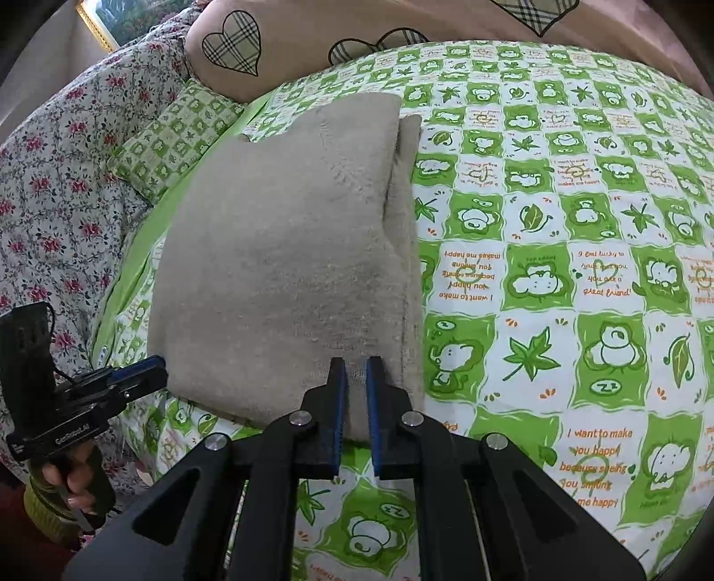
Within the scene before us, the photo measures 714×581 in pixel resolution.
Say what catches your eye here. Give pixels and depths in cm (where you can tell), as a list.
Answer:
- floral bedcover (58, 188)
- small green checked pillow (174, 139): 48.5 cm

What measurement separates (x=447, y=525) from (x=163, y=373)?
21.3cm

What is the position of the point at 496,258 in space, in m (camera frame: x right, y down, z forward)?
(0.082, -0.023, 0.143)

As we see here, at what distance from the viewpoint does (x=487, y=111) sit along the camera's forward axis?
21.3cm

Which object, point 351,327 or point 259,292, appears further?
point 259,292

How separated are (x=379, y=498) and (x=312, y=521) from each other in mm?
37

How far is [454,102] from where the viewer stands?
23.5 centimetres

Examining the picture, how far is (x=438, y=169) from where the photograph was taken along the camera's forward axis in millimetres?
193

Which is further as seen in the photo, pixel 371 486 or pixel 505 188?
pixel 505 188

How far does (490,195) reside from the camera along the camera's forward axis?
0.17m

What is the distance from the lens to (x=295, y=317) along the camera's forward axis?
0.442ft

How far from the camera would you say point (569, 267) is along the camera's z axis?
11.4 cm

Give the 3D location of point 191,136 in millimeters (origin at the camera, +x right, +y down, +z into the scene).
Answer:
(-396, -389, 502)

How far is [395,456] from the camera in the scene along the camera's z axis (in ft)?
0.22

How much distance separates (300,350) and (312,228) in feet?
0.20

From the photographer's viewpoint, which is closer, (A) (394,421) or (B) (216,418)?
(A) (394,421)

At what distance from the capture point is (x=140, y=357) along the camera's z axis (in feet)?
0.76

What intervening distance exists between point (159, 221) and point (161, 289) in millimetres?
359
